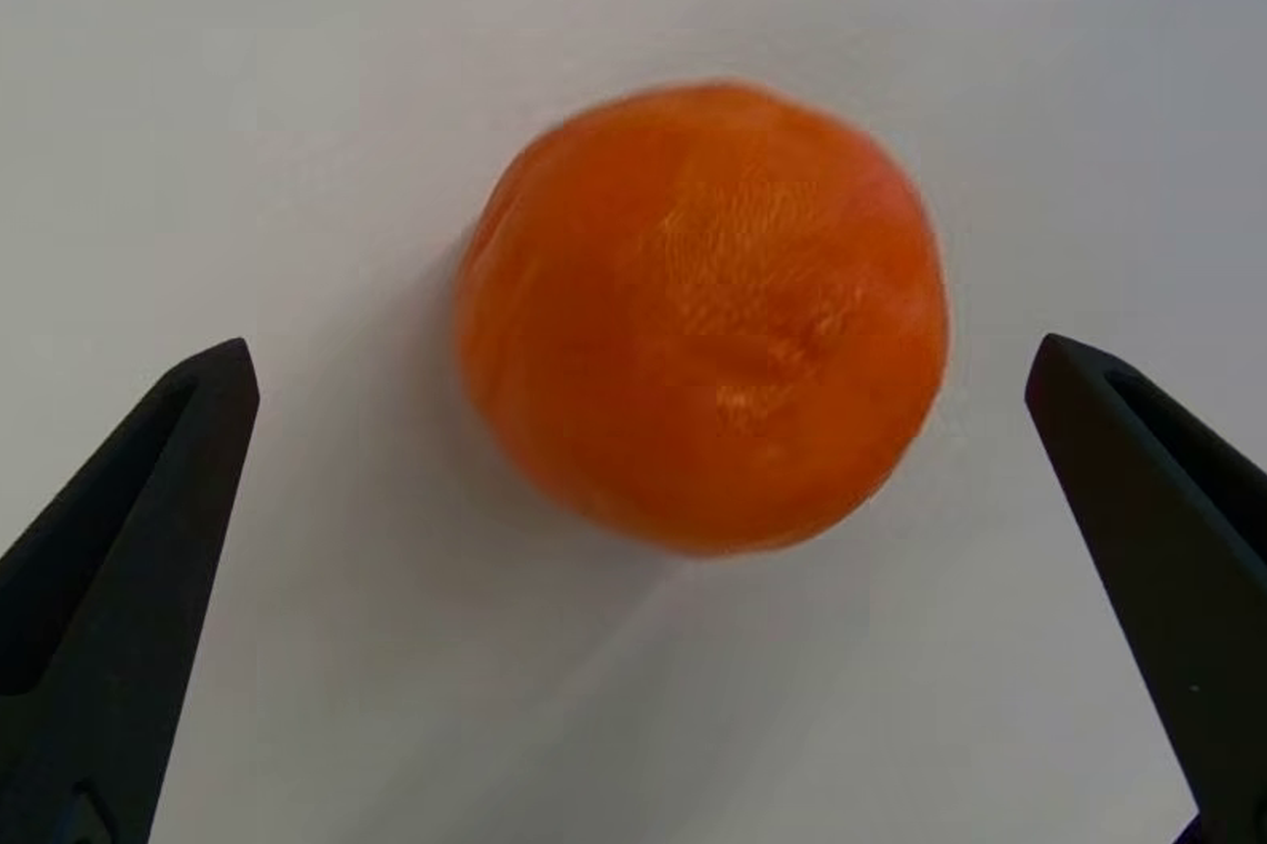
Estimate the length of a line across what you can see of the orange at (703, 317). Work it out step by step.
Actual size ≈ 6.4 cm
Edges: (608, 527), (800, 104)
Apparent size = √((800 − 608)² + (527 − 104)²) = 465 px
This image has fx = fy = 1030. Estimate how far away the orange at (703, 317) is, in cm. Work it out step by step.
Distance = focal length × actual size ÷ apparent size = 1030 × 6.4 ÷ 465 = 14.2 cm
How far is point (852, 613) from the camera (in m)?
0.222
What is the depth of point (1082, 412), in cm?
11.2
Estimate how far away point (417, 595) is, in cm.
19.6
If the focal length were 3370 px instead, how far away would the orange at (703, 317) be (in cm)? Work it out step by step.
Distance = focal length × actual size ÷ apparent size = 3370 × 6.4 ÷ 465 = 46.4 cm
